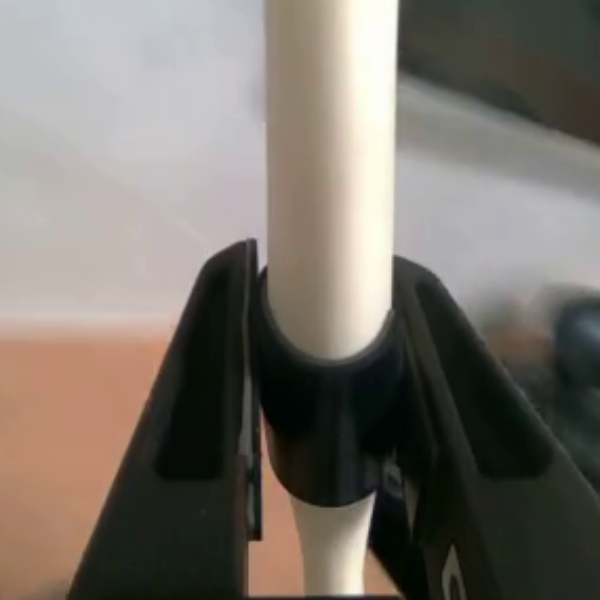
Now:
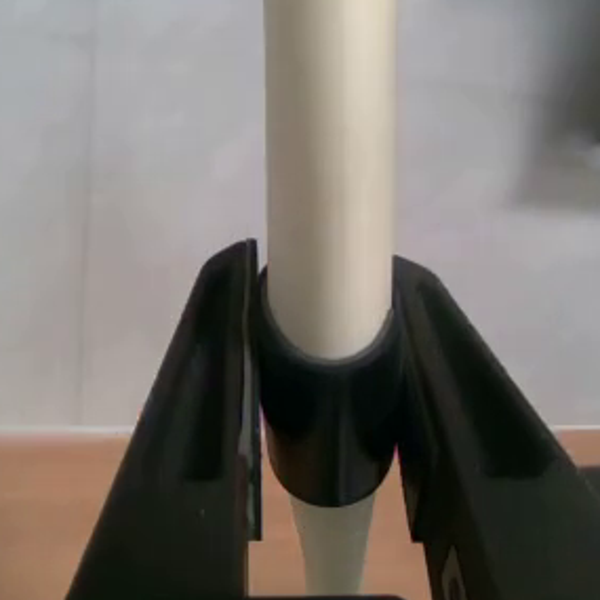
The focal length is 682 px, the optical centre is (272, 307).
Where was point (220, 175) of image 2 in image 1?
out of view
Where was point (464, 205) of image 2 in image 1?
[225, 119]
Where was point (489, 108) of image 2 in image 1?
[257, 24]
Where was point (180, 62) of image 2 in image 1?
out of view
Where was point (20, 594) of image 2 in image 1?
out of view
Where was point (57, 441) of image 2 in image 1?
out of view
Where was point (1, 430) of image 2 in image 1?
out of view
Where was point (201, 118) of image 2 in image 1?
out of view
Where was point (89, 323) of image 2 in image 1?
out of view
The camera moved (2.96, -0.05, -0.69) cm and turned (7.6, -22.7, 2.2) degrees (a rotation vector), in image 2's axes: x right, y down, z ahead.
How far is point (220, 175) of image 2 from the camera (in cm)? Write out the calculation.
Match in image 1: out of view, so can't triangulate
Depth ~ 64.4 cm
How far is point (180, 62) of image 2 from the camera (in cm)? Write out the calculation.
Match in image 1: out of view, so can't triangulate
Depth ~ 58.3 cm
